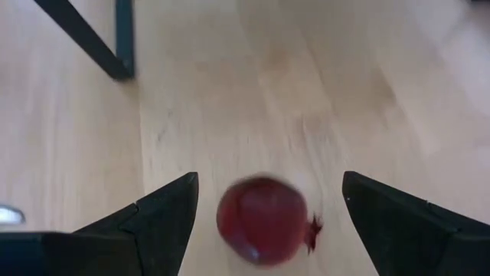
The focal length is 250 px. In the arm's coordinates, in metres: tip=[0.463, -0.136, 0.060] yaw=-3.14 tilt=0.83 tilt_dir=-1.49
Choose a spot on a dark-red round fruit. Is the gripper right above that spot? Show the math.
Dark-red round fruit: at (262, 221)
Spot straight below the gripper: (270, 189)
Error right in the image ≈ -0.004 m
Error up in the image ≈ -0.015 m
Image right, in the arm's axes = (cos(yaw), sin(yaw)) = (cos(-3.14), sin(-3.14)) = (-1.000, -0.002)
Image up, in the arm's axes = (-sin(yaw), cos(yaw)) = (0.002, -1.000)
Move = error right * image right + error up * image up = -0.004 * (-1.000, -0.002) + (-0.015) * (0.002, -1.000) = (0.004, 0.015) m
Target = tip + move = (0.463, -0.136) + (0.004, 0.015) = (0.467, -0.121) m
Distance to move = sqrt(0.004^2 + 0.015^2) = 0.016 m
Lined up (within 0.02 m)? 0.016 < 0.02, so yes
